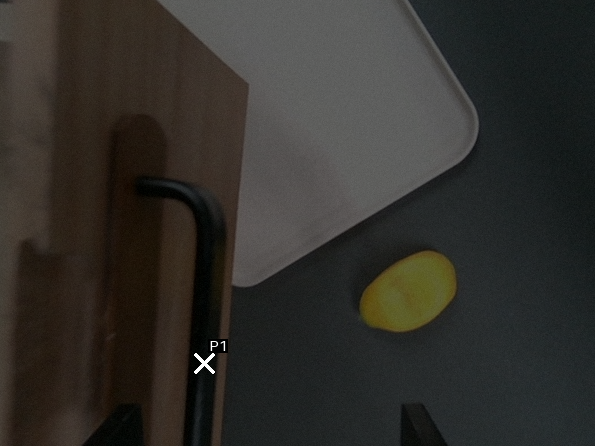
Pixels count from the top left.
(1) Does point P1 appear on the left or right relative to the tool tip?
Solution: left
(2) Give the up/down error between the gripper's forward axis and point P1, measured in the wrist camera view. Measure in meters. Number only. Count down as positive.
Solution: -0.022
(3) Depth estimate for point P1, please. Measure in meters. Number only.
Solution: 0.140
